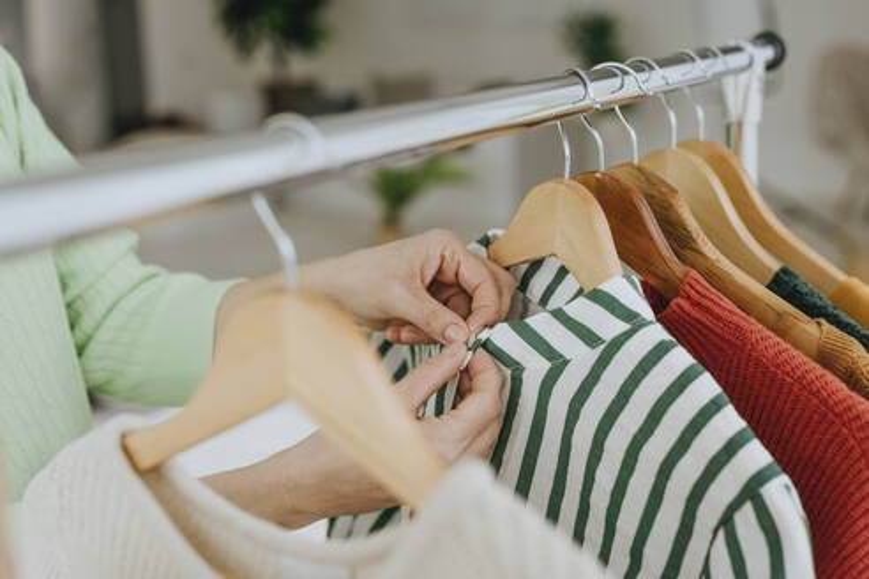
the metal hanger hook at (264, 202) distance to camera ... 70.1 cm.
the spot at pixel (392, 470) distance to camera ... 67.0 cm.
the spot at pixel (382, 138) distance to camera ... 74.1 cm.
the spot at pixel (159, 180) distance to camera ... 64.7 cm.
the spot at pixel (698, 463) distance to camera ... 80.1 cm.
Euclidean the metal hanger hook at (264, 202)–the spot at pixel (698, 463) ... 30.3 cm.
